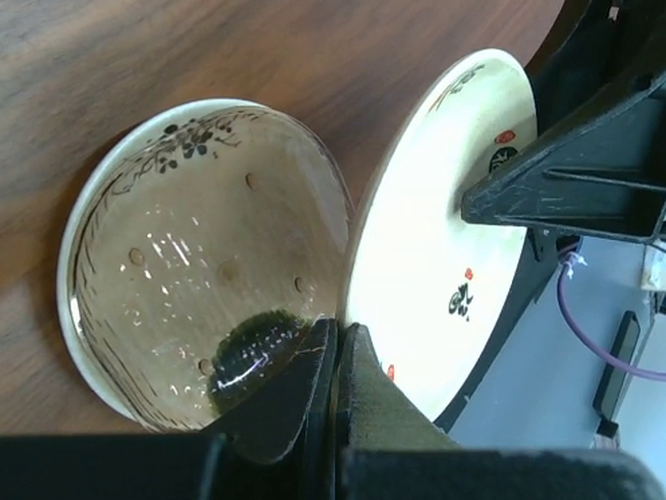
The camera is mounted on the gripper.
| depth at the gold-tan plate at pixel (189, 255) | 9.1 inches. |
| pixel (601, 436) z distance from camera | 31.4 inches. |
| pixel (571, 32) camera depth | 8.8 inches. |
| Euclidean distance pixel (601, 436) to pixel (571, 32) | 30.1 inches. |
| camera-to-pixel (507, 432) distance | 21.2 inches. |
| farther from viewpoint pixel (146, 109) vs pixel (605, 321) | Pixel (605, 321). |
